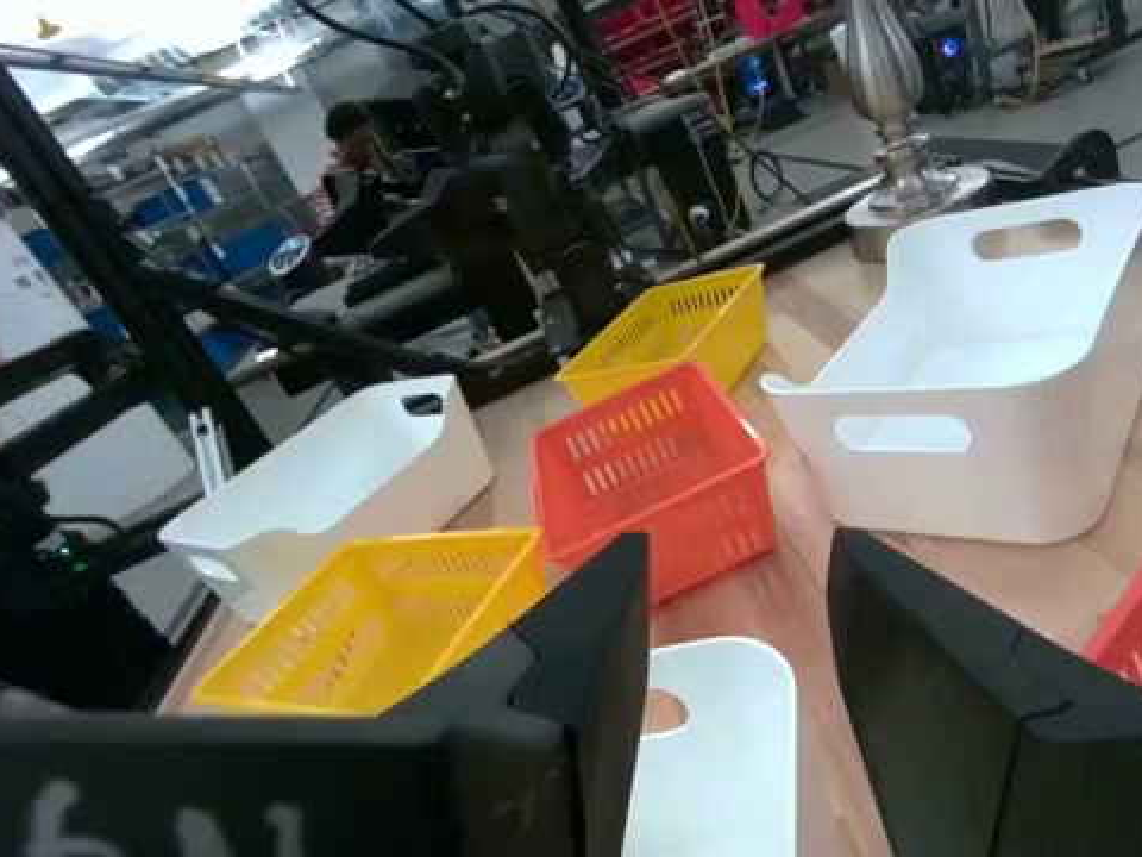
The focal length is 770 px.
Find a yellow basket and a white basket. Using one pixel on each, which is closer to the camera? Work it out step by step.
Yellow basket: pixel (676, 322), depth ≈ 65.6 cm
White basket: pixel (962, 417), depth ≈ 29.8 cm
Comparison: 29.8 < 65.6
Answer: white basket
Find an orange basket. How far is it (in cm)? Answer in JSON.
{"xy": [650, 463], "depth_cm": 50.8}
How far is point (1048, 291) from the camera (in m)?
0.441
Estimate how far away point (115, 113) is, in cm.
367.7
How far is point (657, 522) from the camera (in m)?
0.358
